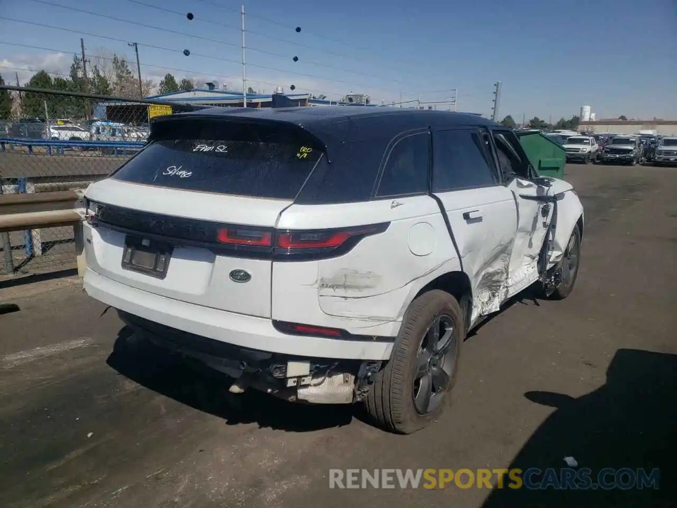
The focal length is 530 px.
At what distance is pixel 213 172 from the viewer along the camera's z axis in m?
2.94

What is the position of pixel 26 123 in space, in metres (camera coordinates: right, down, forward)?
(-5.16, -2.16, 8.78)

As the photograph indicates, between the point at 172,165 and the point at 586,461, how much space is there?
2.96 metres

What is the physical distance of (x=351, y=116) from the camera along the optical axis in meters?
3.15

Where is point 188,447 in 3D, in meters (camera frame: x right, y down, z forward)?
(-0.87, 1.12, 3.07)

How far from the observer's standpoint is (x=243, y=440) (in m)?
3.17

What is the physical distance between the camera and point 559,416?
11.6 ft

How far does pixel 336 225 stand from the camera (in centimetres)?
259

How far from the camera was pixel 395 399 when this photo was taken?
9.93 feet

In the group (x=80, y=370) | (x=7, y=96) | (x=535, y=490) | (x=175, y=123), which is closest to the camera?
(x=535, y=490)

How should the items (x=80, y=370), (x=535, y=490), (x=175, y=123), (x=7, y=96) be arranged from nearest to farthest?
(x=535, y=490), (x=175, y=123), (x=80, y=370), (x=7, y=96)

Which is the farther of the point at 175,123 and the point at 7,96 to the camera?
the point at 7,96

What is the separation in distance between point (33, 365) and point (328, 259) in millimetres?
2885

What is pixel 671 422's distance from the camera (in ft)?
11.4

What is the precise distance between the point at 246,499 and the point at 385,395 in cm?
92

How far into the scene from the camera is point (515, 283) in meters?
4.67

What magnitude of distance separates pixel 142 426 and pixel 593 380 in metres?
3.27

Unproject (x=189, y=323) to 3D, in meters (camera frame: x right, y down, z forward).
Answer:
(-0.77, 0.36, 2.75)

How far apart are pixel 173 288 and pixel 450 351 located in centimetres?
185

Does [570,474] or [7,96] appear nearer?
[570,474]

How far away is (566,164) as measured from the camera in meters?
32.7

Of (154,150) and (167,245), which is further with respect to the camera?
(154,150)

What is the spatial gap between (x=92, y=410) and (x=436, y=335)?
2281 millimetres
